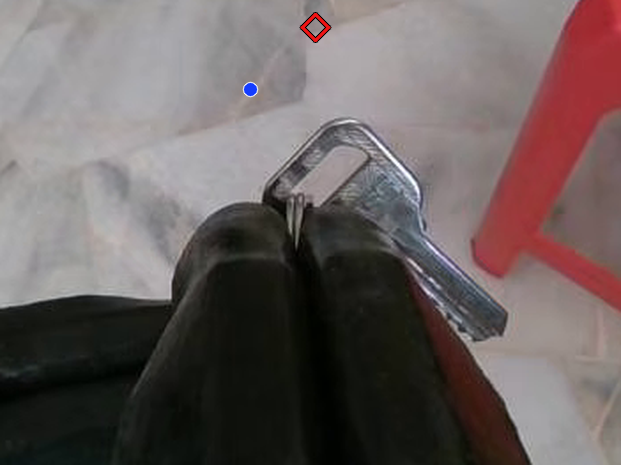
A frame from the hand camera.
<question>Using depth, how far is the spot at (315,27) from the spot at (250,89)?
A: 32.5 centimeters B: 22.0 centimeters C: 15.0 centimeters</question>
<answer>C: 15.0 centimeters</answer>
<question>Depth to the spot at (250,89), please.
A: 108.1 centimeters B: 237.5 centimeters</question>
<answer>A: 108.1 centimeters</answer>
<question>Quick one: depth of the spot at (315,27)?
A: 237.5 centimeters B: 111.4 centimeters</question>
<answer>B: 111.4 centimeters</answer>
